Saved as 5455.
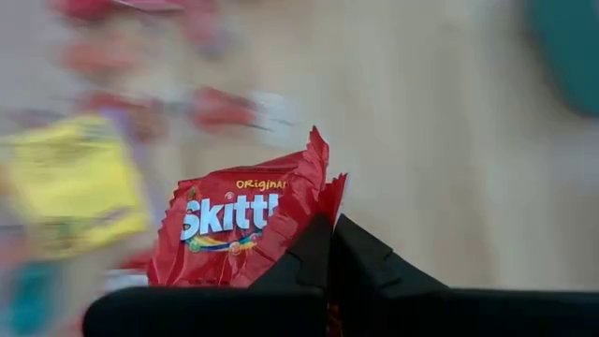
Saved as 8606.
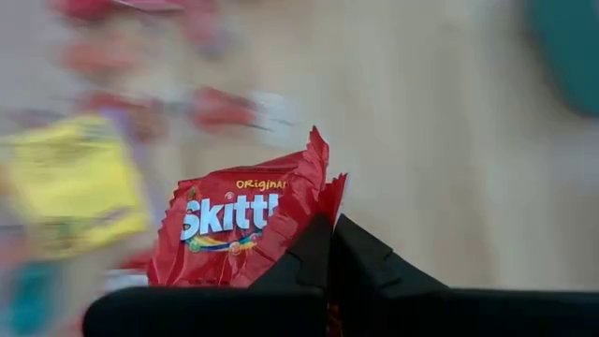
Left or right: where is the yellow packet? Left.
